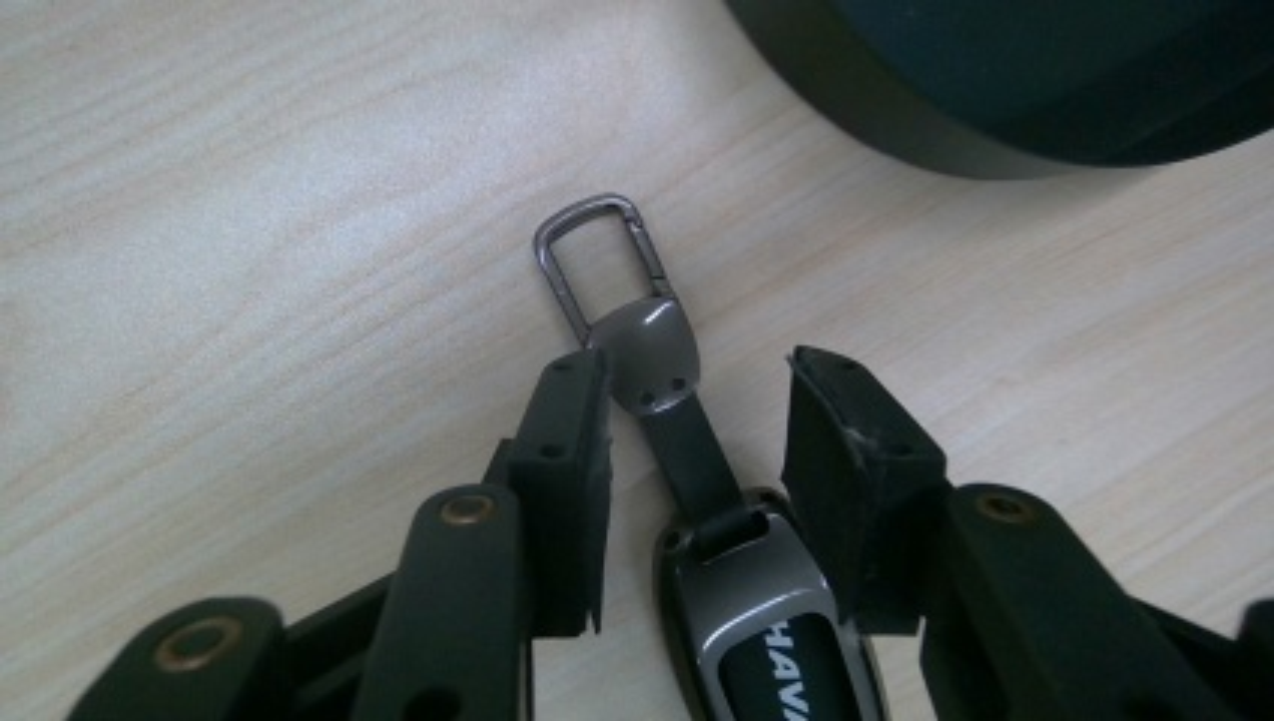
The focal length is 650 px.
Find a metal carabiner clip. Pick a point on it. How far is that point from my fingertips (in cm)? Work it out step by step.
Where the fingertips would meet: pixel (692, 404), depth ≈ 11.4 cm
Metal carabiner clip: pixel (644, 334), depth ≈ 12.2 cm
Forward = object depth - fingertip depth = 12.2 - 11.4 = 0.8 cm
Right of the fingertips ≈ -0.8 cm
Down from the fingertips ≈ -1.2 cm
Distance = √(forward² + right² + down²) = √(0.8² + (-0.8)² + (-1.2)²) = 1.6 cm
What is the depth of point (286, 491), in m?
0.126
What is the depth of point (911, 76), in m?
0.133
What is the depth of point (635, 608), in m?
0.143
